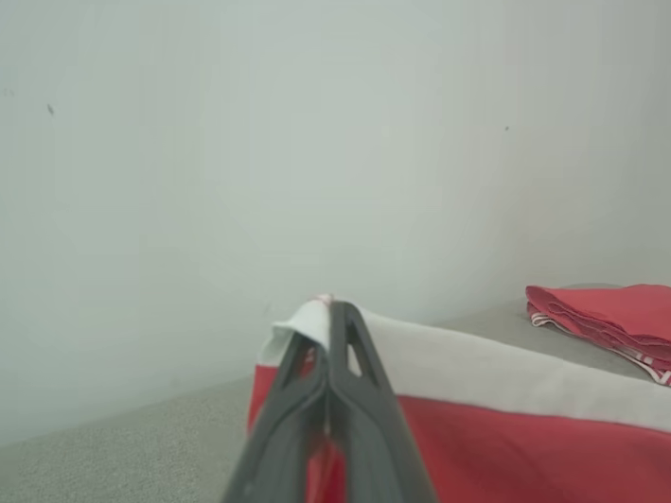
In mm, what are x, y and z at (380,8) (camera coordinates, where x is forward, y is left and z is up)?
(570, -53, 285)

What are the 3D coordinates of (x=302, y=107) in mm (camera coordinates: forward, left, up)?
(550, 39, 166)

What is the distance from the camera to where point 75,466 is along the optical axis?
0.954ft

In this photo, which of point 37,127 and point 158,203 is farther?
point 158,203

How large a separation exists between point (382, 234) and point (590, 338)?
0.285m

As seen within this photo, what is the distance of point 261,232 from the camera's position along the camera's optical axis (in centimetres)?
55.8

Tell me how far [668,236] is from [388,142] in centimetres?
71.0

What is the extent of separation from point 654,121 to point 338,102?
2.062 feet

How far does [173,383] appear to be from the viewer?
1.784 ft

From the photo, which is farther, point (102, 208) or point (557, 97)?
point (557, 97)

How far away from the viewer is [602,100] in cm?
77.4

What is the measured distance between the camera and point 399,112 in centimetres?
61.0

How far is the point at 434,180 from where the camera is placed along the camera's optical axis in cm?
65.9

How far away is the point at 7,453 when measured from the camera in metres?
0.308

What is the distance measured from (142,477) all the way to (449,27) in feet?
2.008

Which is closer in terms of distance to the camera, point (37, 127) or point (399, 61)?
point (37, 127)

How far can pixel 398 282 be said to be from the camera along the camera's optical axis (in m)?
0.670

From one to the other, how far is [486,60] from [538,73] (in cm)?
10.1

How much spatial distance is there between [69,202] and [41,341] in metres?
0.153

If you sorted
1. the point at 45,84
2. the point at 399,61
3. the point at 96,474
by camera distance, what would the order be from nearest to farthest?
1. the point at 96,474
2. the point at 45,84
3. the point at 399,61

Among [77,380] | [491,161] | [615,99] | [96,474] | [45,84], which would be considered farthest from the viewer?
[615,99]

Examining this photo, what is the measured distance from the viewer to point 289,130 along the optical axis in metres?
0.547

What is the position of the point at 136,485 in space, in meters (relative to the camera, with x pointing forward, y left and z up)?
(0.273, 0.128, -0.150)
